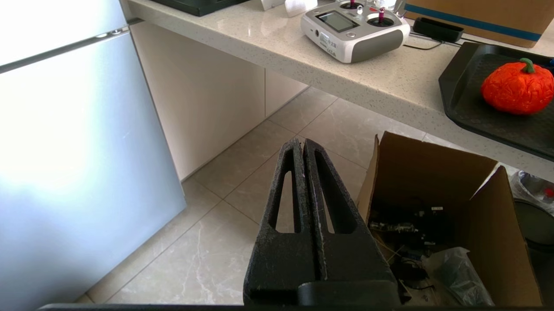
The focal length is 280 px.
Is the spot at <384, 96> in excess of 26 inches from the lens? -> no
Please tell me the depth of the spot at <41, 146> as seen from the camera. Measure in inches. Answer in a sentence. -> Relative to the camera, the spot at <41, 146> sits at a depth of 26.2 inches.
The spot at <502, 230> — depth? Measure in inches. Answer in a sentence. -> The spot at <502, 230> has a depth from the camera of 33.9 inches.
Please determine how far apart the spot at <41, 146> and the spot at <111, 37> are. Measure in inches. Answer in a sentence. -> A straight line from the spot at <41, 146> to the spot at <111, 37> would be 12.1 inches long.
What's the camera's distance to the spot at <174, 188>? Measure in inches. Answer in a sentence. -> In camera coordinates, the spot at <174, 188> has a depth of 43.5 inches.
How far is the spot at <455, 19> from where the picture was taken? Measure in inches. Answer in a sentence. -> In this image, the depth of the spot at <455, 19> is roughly 24.1 inches.
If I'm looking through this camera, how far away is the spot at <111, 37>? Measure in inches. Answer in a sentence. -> The distance from the camera to the spot at <111, 37> is 27.0 inches.
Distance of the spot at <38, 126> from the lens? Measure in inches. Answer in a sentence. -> The estimated depth of the spot at <38, 126> from the camera is 25.3 inches.
